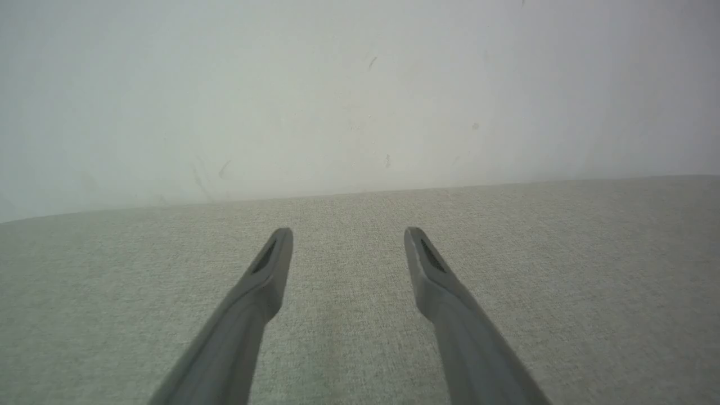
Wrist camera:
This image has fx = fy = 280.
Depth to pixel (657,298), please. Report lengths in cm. 16.0 cm.
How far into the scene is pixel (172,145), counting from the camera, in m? 0.326 m.
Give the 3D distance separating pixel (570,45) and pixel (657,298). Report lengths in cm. 32.4 cm.
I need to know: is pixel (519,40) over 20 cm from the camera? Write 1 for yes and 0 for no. 1
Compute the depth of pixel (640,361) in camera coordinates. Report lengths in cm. 12.8 cm.
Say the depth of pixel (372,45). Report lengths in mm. 295 mm.
